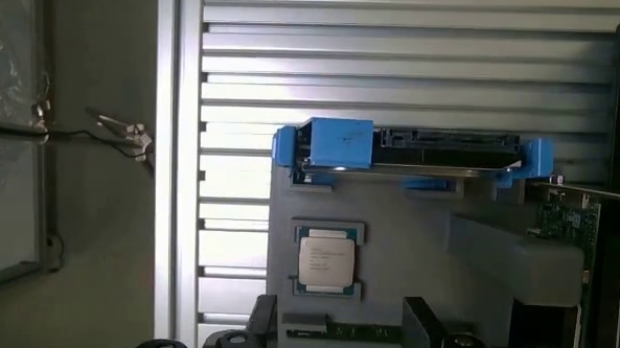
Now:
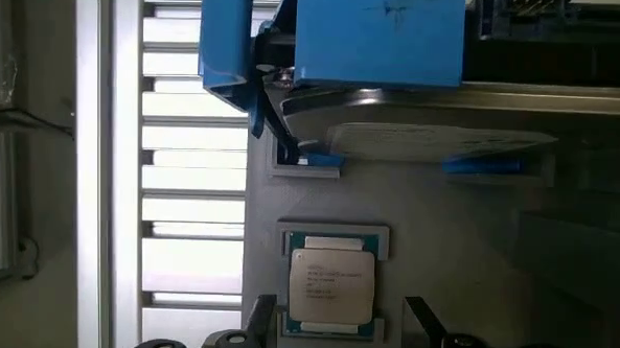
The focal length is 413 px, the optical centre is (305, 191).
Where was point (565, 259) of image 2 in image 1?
[468, 243]
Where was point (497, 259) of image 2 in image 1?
[436, 245]
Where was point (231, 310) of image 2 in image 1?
[259, 279]
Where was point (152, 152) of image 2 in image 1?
[204, 171]
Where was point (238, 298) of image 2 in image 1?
[264, 271]
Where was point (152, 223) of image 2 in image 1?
[204, 220]
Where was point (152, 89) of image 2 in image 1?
[205, 129]
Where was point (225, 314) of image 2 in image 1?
[255, 282]
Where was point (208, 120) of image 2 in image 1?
[245, 151]
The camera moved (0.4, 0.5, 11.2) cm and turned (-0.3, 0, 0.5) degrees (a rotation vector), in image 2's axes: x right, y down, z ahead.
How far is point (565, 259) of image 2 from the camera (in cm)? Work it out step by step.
Same point in image 1: (468, 243)
Lens distortion: small
With the camera's turn undone = (468, 243) rotated by (0.3, 0, -0.5) degrees = (468, 239)
Shift in x = 468 - 565 = -97 px
Pixels from centre = 468 - 305 = 163 px
Depth = (focal length * move right - pixels from centre * move ahead) / shift = (413 * 0.4 - 163 * 11.2) / (-97) = (165.2 - 1825.6) / (-97) = -1660.4 / (-97) = 17.1 cm
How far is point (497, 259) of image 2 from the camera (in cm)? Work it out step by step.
Same point in image 1: (436, 245)
Lens distortion: small
With the camera's turn undone = (436, 245) rotated by (0.3, 0, -0.5) degrees = (436, 242)
Shift in x = 436 - 497 = -61 px
Pixels from centre = 436 - 305 = 131 px
Depth = (focal length * move right - pixels from centre * move ahead) / shift = (413 * 0.4 - 131 * 11.2) / (-61) = (165.2 - 1467.2) / (-61) = -1302 / (-61) = 21.3 cm
